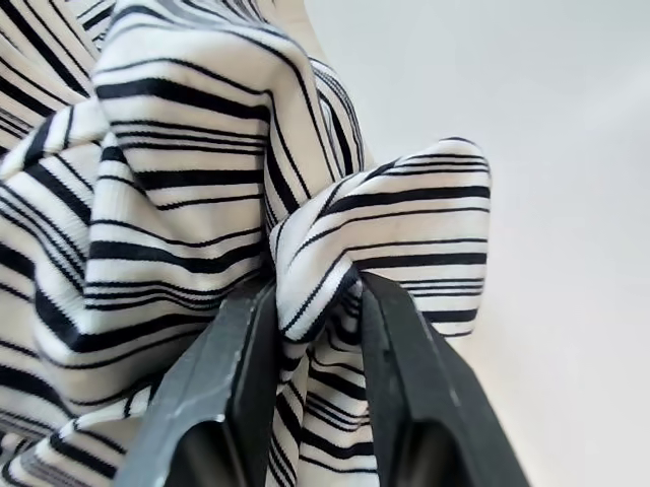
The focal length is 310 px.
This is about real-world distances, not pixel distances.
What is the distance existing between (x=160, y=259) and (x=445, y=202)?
83 mm

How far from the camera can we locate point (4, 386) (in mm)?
69

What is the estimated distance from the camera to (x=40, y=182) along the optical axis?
0.228ft

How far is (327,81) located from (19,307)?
0.369 ft

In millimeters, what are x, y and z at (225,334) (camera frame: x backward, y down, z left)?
(-64, 15, 20)

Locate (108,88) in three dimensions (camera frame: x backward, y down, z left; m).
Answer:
(-0.063, -0.036, 0.045)

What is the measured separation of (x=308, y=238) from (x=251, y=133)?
0.030 metres

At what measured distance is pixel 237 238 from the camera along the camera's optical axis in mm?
86

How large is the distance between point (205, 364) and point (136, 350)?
0.026 m

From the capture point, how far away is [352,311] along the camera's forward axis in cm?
8.4

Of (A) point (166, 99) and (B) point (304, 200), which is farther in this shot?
(B) point (304, 200)

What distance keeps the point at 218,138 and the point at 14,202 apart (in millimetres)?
48

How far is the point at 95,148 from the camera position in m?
0.072

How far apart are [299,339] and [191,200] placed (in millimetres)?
43

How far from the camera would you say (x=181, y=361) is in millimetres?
61

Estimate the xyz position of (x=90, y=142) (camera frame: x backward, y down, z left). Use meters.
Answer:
(-0.072, -0.028, 0.054)

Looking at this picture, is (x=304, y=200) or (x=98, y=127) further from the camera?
(x=304, y=200)

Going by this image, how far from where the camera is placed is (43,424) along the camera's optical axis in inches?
2.82

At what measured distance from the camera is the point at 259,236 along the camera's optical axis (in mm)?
91

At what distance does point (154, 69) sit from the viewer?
6.2cm
